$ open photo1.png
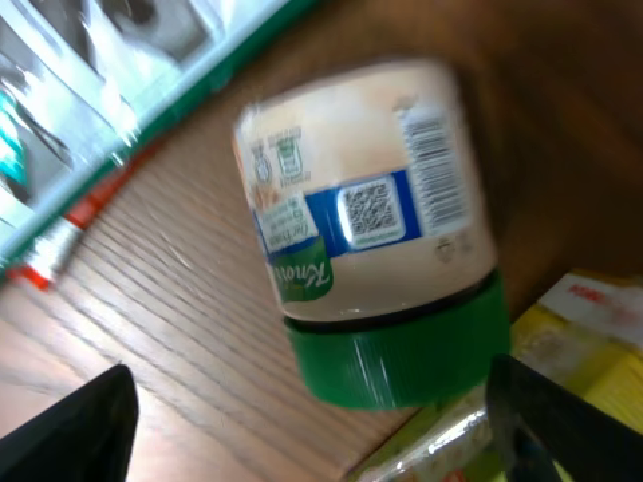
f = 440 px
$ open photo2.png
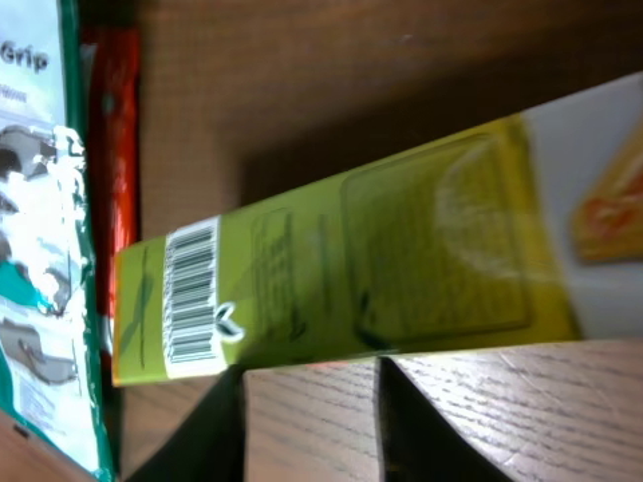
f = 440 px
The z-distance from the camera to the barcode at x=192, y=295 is 12 centimetres.
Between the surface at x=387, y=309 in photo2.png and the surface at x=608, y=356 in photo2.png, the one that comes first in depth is the surface at x=387, y=309 in photo2.png.
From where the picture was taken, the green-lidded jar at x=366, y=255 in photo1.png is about 10 centimetres away.
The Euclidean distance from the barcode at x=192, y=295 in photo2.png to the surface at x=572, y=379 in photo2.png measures 11 centimetres.
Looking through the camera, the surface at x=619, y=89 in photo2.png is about 8 centimetres away.
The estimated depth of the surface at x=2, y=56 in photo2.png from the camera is 13 centimetres.
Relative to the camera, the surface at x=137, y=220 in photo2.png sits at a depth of 18 centimetres.
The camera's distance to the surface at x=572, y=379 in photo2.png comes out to 13 centimetres.
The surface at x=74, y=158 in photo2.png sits 15 centimetres from the camera.
